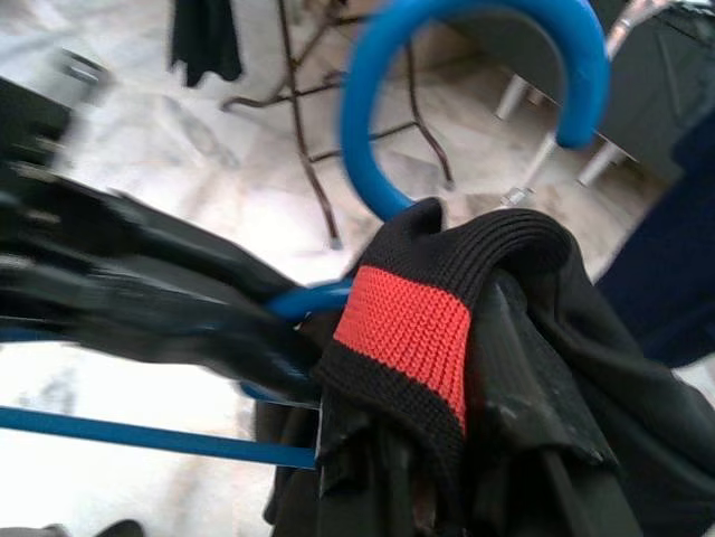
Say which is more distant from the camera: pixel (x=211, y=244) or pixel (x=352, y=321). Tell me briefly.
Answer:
Pixel (x=211, y=244) sits farther back.
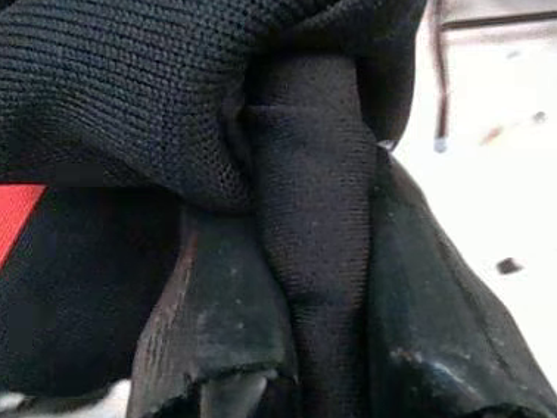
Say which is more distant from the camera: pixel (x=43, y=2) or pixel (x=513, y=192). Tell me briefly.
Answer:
Pixel (x=513, y=192) sits farther back.
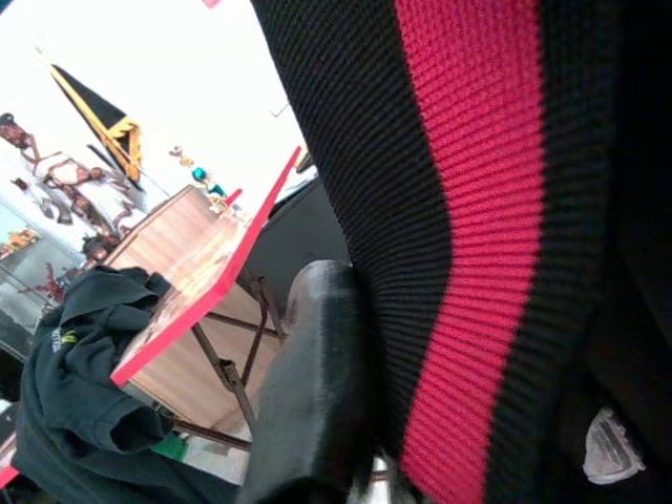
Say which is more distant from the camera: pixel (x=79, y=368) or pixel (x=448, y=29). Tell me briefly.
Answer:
Pixel (x=79, y=368) sits farther back.
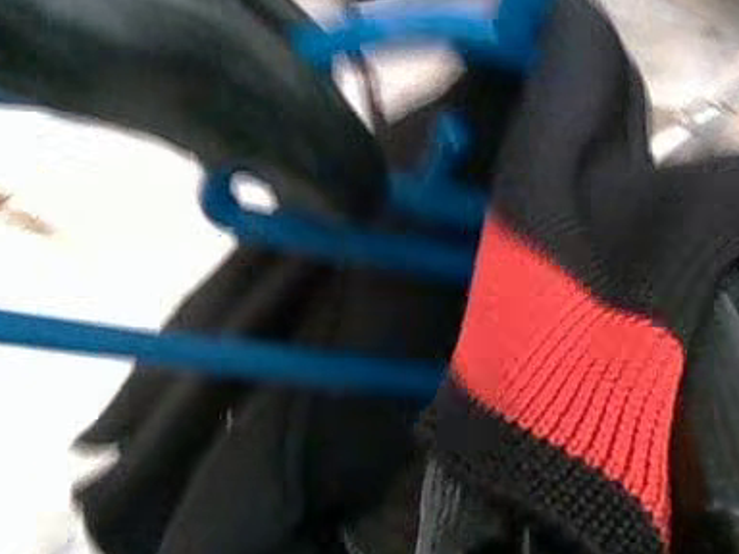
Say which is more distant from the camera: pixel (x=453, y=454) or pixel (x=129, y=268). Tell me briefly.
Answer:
Pixel (x=129, y=268) sits farther back.
